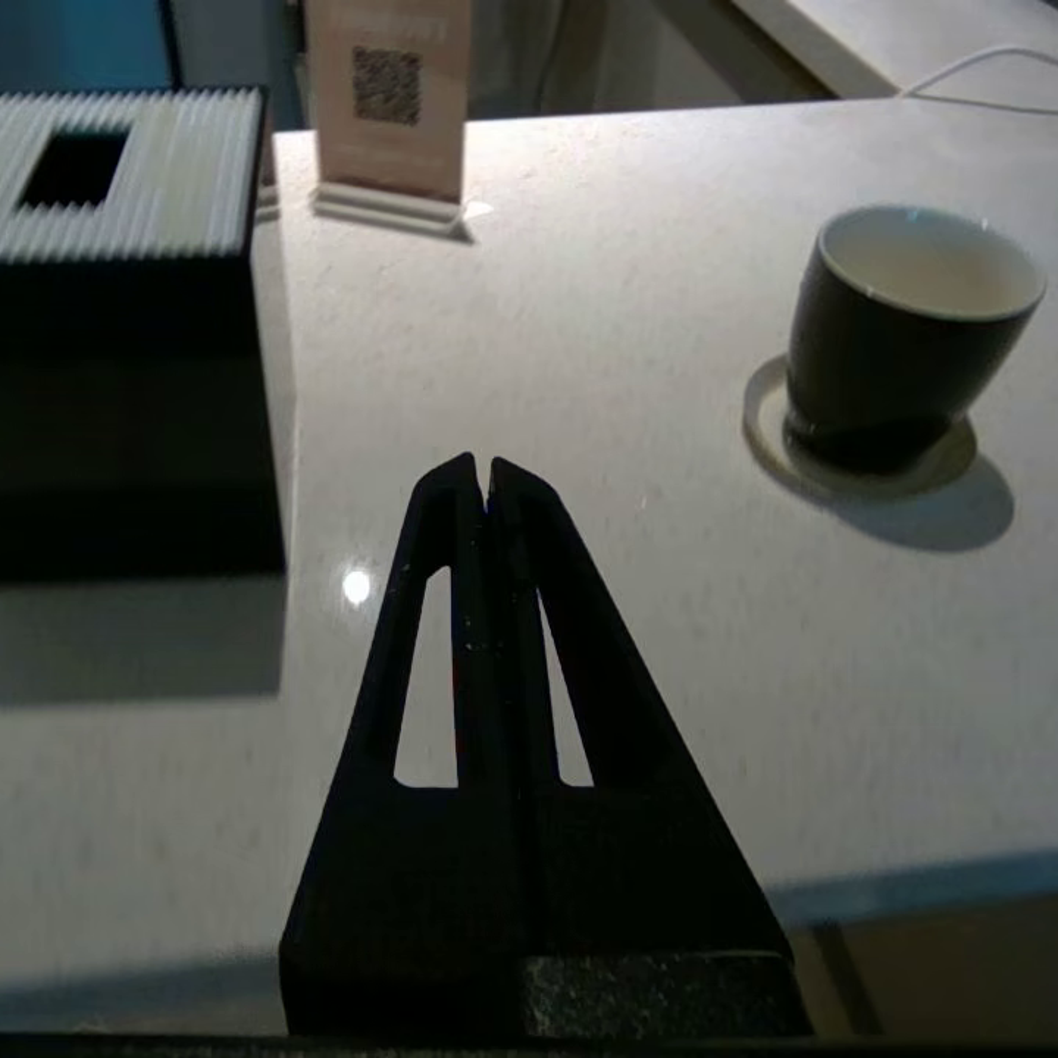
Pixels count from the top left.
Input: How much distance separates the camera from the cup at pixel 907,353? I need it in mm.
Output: 387 mm
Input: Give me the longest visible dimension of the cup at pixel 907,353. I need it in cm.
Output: 12.0 cm
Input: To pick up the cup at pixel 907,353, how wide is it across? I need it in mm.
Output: 86 mm
